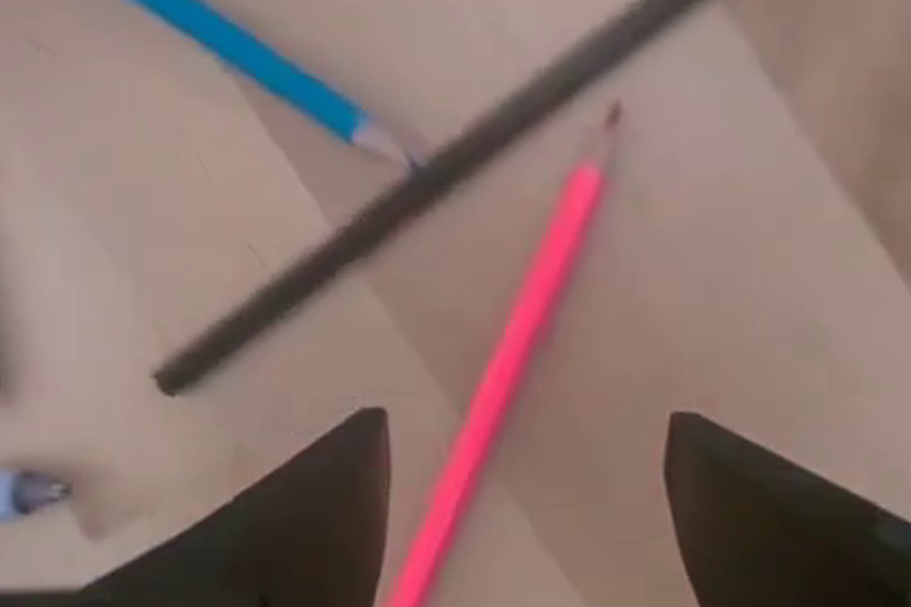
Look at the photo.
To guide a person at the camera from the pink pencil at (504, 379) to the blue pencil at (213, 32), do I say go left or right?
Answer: Left
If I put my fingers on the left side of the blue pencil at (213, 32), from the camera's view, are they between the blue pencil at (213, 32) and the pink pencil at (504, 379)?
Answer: No
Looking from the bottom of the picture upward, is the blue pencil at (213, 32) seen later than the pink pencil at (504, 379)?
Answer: Yes
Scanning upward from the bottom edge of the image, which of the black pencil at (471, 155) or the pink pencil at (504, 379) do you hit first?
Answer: The pink pencil
